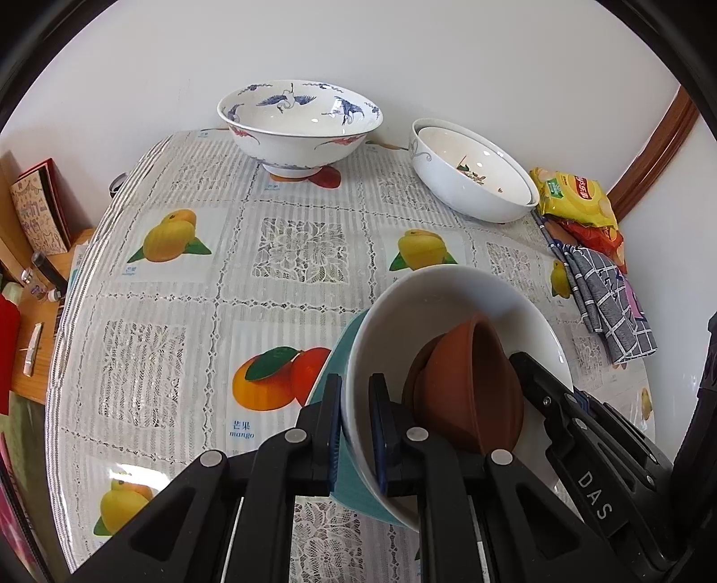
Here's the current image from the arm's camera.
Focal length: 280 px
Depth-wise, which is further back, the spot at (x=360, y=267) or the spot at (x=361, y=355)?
Ranking the spot at (x=360, y=267) and the spot at (x=361, y=355) by depth, the farther comes out as the spot at (x=360, y=267).
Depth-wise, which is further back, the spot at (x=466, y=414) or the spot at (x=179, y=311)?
Ranking the spot at (x=466, y=414) and the spot at (x=179, y=311) by depth, the farther comes out as the spot at (x=179, y=311).
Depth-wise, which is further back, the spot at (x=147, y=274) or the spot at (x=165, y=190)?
Ranking the spot at (x=147, y=274) and the spot at (x=165, y=190) by depth, the farther comes out as the spot at (x=165, y=190).
